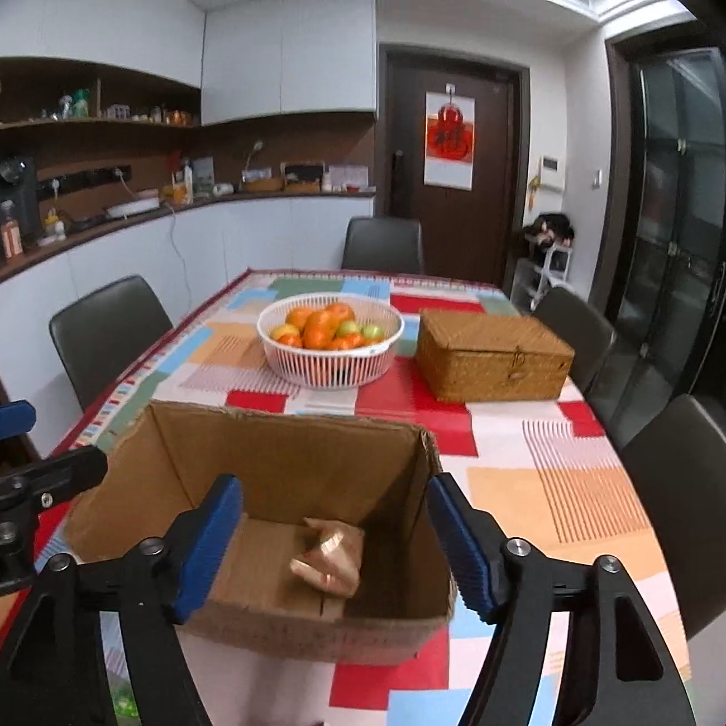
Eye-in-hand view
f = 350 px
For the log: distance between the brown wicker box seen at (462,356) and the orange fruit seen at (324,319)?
10.1 in.

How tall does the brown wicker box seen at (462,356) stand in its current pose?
3.7 in.

